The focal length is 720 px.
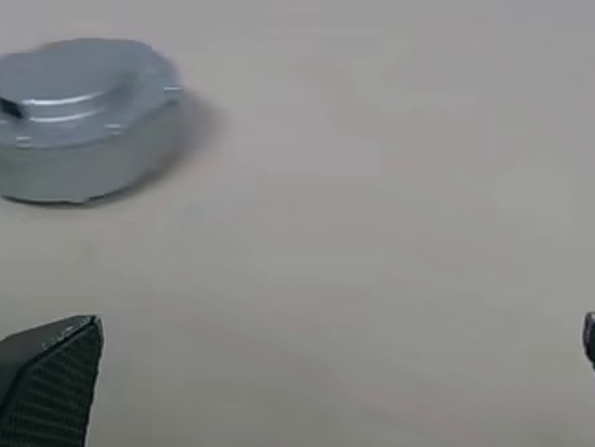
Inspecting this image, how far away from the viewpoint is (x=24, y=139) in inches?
10.26

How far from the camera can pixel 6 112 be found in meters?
0.27

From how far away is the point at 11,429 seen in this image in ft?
0.23

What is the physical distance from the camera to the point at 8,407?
69 mm

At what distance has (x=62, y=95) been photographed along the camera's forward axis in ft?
0.88

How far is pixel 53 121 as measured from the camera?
266mm

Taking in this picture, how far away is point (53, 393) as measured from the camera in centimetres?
8.1
